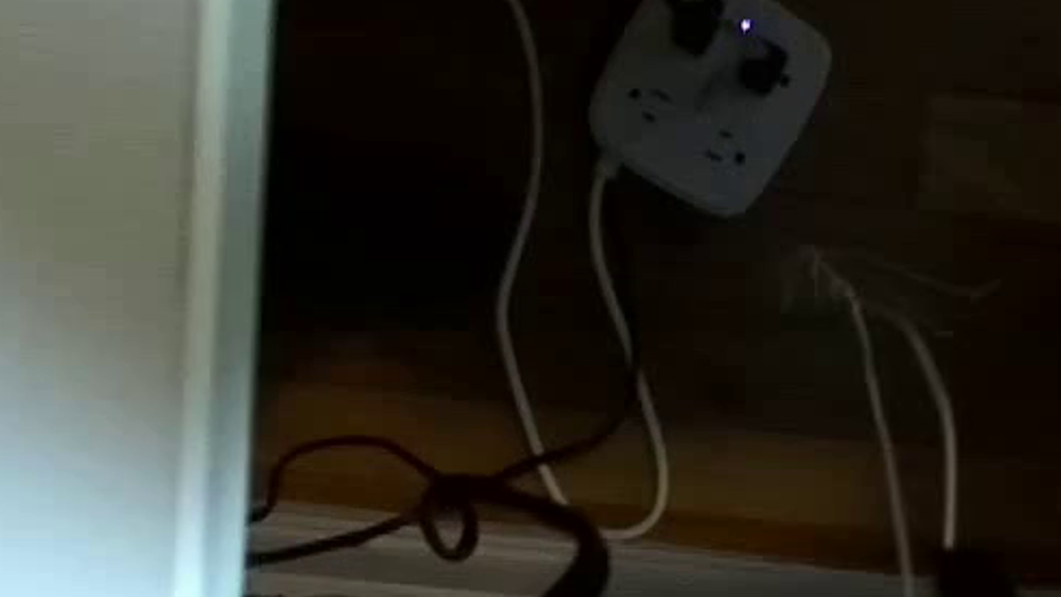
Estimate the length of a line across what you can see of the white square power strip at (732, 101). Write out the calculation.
Real size ≈ 10.0 cm
Edges: (621, 38), (794, 137)
Size in pixels = √((794 − 621)² + (137 − 38)²) = 199 px
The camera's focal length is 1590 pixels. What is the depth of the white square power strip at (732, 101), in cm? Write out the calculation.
Depth = focal length × real size ÷ size in pixels = 1590 × 10.0 ÷ 199 = 79.9 cm
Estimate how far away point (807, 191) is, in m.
0.847
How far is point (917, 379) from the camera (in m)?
0.872
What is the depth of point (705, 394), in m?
0.873
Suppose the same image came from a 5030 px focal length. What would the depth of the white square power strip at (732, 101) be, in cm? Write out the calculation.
Depth = focal length × real size ÷ size in pixels = 5030 × 10.0 ÷ 199 = 252.8 cm
